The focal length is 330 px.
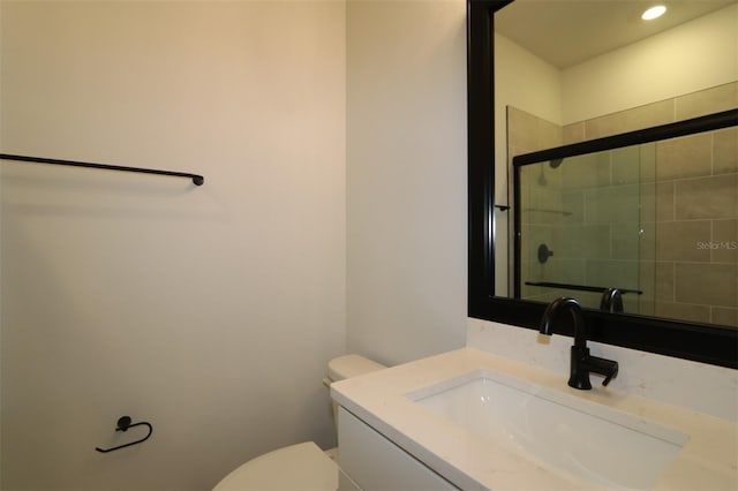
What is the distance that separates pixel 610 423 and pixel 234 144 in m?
1.44

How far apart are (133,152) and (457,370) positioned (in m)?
1.26

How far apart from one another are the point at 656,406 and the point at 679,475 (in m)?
0.23

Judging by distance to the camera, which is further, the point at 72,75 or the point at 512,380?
the point at 72,75

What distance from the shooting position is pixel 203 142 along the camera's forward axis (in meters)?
1.27

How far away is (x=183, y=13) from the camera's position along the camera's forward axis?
1.23m

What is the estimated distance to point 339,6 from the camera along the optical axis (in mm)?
1603

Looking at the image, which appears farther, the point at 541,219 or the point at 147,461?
the point at 147,461

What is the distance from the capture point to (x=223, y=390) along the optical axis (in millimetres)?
1316

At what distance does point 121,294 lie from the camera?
1.12 m

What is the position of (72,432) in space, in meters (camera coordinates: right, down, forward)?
(-0.95, 0.60, 1.05)

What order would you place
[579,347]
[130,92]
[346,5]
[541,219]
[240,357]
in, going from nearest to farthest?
[579,347] → [541,219] → [130,92] → [240,357] → [346,5]

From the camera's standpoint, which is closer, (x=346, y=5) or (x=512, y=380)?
(x=512, y=380)

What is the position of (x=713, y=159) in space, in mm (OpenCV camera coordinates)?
(684, -171, 656)

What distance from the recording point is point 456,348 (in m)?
1.09

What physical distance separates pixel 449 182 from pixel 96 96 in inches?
47.2

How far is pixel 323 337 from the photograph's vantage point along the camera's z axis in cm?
158

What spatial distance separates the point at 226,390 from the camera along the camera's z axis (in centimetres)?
132

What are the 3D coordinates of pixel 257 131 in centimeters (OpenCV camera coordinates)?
(-47, -48, 139)

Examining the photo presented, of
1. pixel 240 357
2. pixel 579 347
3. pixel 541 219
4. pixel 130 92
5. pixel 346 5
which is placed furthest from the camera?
pixel 346 5

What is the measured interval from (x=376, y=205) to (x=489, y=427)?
922 mm

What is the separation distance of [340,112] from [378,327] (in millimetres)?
1038

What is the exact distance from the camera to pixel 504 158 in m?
0.99
